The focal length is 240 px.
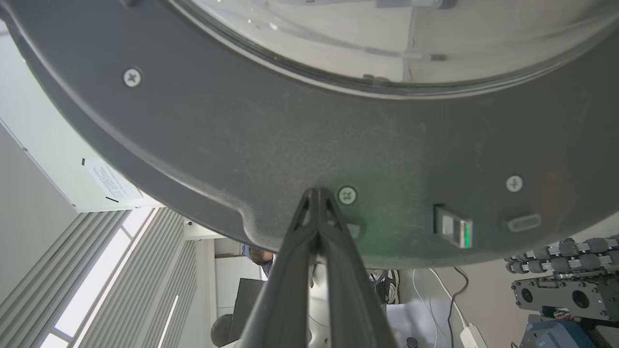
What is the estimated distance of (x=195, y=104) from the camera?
11.0cm

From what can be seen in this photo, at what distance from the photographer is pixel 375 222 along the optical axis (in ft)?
0.376

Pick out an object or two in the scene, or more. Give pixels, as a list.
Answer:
- door latch (454, 232)

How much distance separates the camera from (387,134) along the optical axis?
0.111 metres

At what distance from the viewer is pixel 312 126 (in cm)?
11.1
